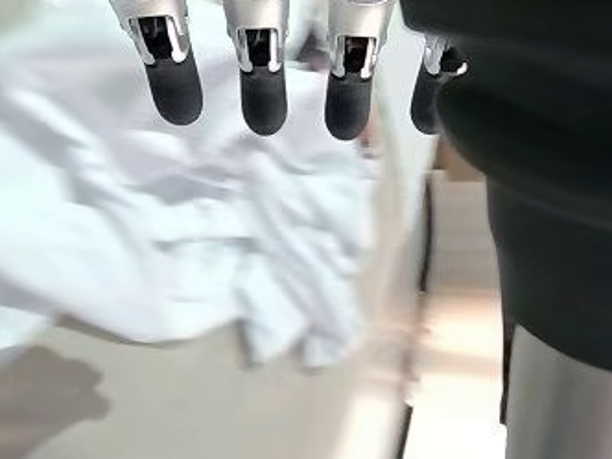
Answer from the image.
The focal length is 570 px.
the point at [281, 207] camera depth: 15.0 in
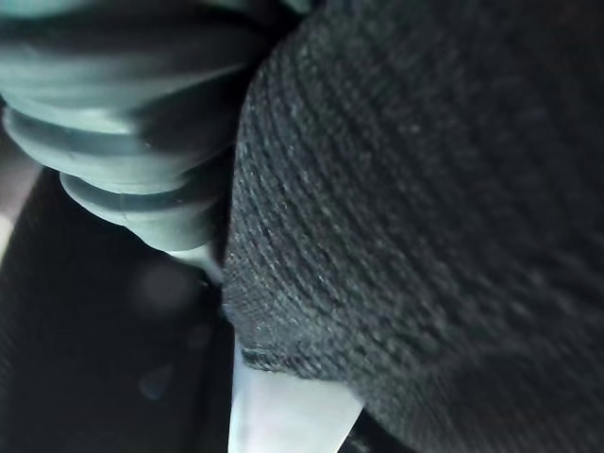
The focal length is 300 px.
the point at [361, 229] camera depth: 1.6 in
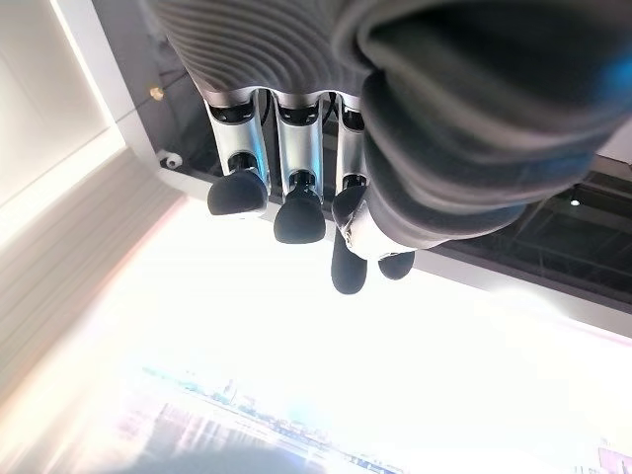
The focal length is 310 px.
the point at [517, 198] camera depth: 2.2 in
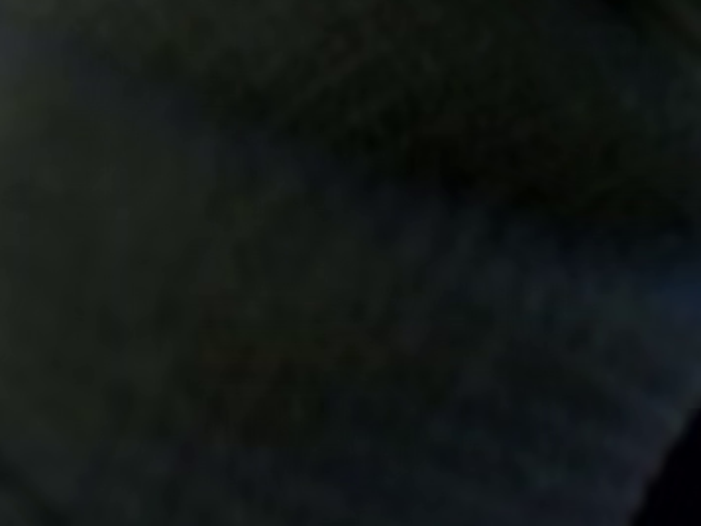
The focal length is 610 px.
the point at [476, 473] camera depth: 2.5 in
